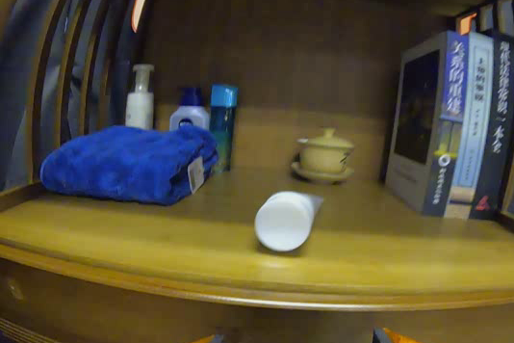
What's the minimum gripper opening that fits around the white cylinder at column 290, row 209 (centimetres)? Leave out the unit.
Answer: 3.7
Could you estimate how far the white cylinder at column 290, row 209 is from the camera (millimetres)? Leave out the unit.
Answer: 207
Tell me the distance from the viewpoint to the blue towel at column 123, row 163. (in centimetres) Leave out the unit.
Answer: 27.0
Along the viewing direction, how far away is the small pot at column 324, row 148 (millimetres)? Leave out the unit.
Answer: 438
